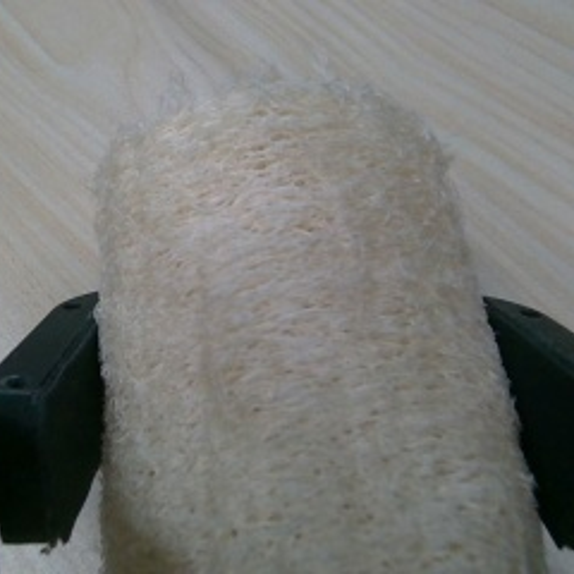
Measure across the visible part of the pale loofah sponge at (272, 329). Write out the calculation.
Real size ≈ 5.7 cm
Edges: (100, 332), (485, 326)
Size in the image = √((485 − 100)² + (332 − 326)²) = 385 px
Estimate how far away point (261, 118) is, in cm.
7.4
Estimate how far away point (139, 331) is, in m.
0.072
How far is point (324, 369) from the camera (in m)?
0.064
